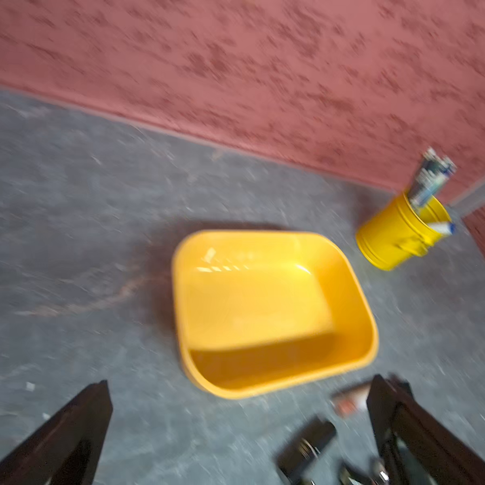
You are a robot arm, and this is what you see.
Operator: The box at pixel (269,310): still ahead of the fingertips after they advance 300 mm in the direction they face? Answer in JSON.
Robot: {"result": false}
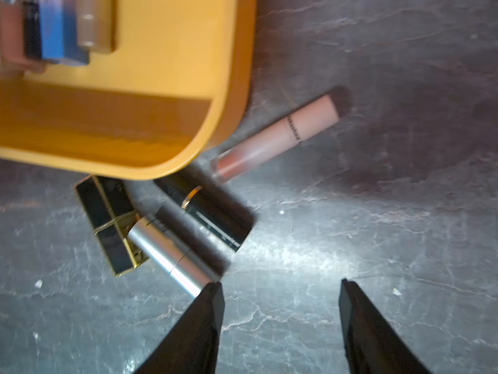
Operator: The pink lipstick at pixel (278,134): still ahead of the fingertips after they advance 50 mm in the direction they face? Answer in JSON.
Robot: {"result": true}
